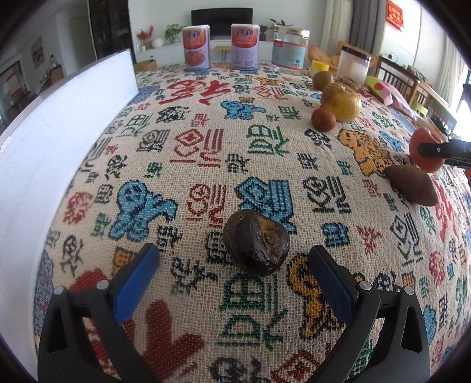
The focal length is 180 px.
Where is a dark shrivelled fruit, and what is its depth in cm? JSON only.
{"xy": [255, 246], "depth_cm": 8.7}
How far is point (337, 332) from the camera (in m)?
0.077
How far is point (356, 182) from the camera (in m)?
0.151
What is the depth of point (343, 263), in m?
0.106
